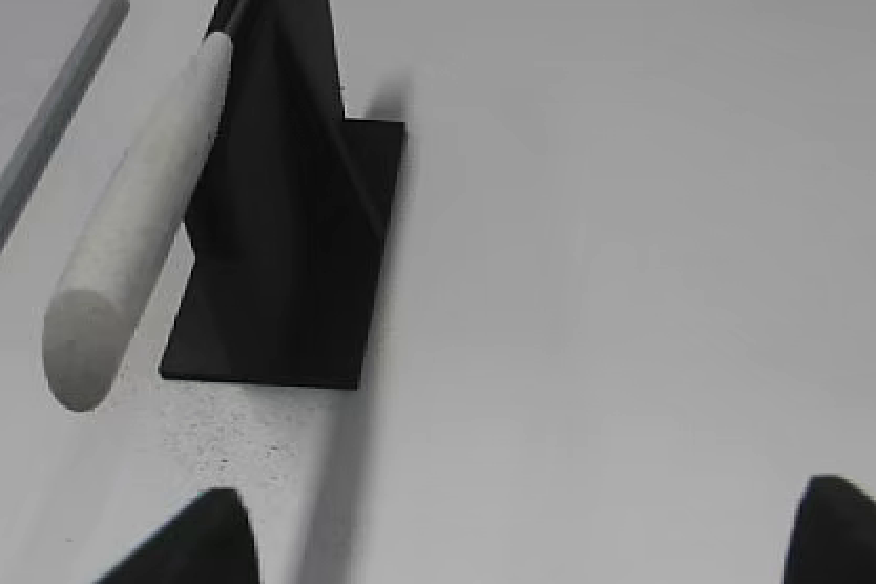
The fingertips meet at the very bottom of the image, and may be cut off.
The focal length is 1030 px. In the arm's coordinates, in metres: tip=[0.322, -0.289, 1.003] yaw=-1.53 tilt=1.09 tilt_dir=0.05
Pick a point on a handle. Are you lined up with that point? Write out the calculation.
Handle: at (106, 284)
Spot straight below the gripper: below the image
Gap right in the image ≈ -0.100 m
Gap up in the image ≈ 0.113 m
Image right, in the arm's axes = (cos(yaw), sin(yaw)) = (cos(-1.53), sin(-1.53)) = (0.041, -0.999)
Image up, in the arm's axes = (-sin(yaw), cos(yaw)) = (0.999, 0.041)
Move = gap right × image right + gap up × image up = -0.100 × (0.041, -0.999) + 0.113 × (0.999, 0.041) = (0.109, 0.105) m
Goal = tip + move = (0.322, -0.289) + (0.109, 0.105) = (0.431, -0.184) m
Distance to move = √(0.109² + 0.105²) = 0.151 m
Lined up (within 0.02 m)? 0.151 ≥ 0.02, so no
